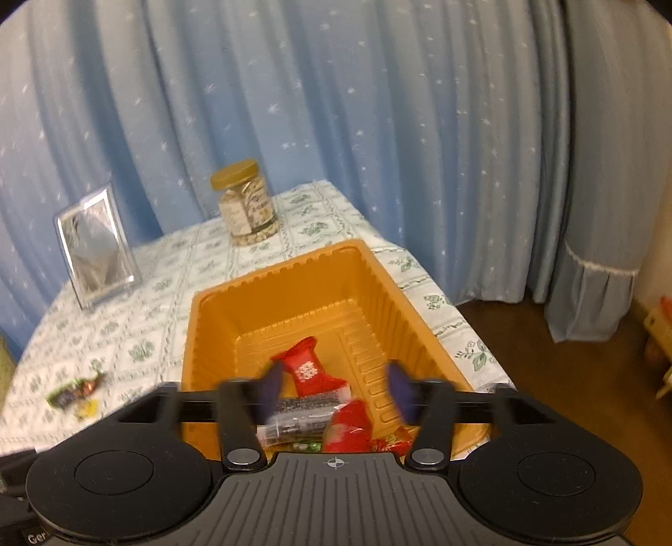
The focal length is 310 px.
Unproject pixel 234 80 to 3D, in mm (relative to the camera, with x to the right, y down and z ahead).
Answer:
(-252, -527, 632)

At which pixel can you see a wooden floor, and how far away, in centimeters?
[524, 336], 115.1 centimeters

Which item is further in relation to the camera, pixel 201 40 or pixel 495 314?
pixel 495 314

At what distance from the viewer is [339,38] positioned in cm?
63.7

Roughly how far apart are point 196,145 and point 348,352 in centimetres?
65.2

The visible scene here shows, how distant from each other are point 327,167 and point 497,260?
83.1 cm

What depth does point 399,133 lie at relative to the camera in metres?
0.815

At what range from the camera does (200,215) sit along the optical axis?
2.490 feet

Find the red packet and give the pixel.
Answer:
(348,424)

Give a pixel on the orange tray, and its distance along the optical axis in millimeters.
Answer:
(293,269), 362 millimeters

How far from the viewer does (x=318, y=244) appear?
50.1 cm

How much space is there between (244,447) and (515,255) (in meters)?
1.335

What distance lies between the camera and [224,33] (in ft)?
1.806

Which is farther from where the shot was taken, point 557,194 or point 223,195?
point 557,194

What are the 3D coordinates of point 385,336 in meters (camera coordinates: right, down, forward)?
(0.050, 0.044, 0.303)

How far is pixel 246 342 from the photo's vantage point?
0.365 meters

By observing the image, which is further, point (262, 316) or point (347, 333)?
point (262, 316)

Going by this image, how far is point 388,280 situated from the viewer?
11.66 inches

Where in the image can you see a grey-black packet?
(303,415)

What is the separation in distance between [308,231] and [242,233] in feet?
0.403

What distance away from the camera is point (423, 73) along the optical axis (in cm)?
64.9
